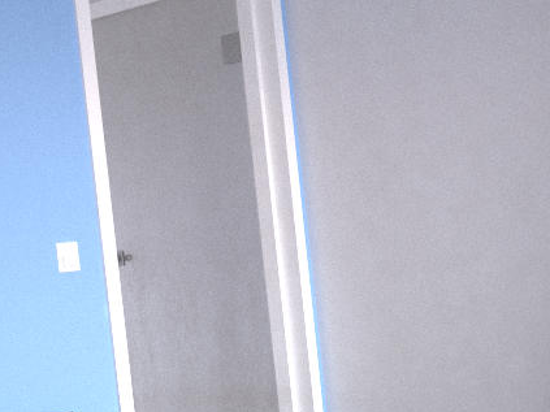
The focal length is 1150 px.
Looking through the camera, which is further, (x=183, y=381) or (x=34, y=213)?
(x=183, y=381)

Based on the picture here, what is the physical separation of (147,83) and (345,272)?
1045 millimetres

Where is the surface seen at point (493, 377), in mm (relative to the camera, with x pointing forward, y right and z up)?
(3729, 701, -553)

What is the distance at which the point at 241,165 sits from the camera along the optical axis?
414 cm

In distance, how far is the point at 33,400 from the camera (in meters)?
2.97

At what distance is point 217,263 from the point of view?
13.8 feet

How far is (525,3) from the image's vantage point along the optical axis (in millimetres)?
3660

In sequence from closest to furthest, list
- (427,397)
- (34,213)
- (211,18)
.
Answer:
(34,213)
(427,397)
(211,18)

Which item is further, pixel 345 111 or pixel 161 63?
pixel 161 63

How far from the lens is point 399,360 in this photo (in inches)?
154

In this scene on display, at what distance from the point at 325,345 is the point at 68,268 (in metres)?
1.26

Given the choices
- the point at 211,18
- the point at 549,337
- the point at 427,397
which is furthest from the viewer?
the point at 211,18

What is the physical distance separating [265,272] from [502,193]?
34.5 inches

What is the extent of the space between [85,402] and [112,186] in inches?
57.8

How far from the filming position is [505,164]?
3.70m

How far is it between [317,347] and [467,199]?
0.77 metres

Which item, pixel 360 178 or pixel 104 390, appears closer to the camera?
pixel 104 390

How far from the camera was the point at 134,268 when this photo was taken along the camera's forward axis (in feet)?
14.4

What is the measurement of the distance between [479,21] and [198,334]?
1482 millimetres

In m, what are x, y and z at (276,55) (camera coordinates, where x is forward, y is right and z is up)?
(4.08, 0.00, 0.52)

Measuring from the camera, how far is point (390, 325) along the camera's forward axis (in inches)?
155

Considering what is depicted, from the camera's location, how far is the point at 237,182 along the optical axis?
4.15m

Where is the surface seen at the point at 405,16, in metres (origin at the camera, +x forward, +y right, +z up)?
(3.89, 0.42, 0.61)
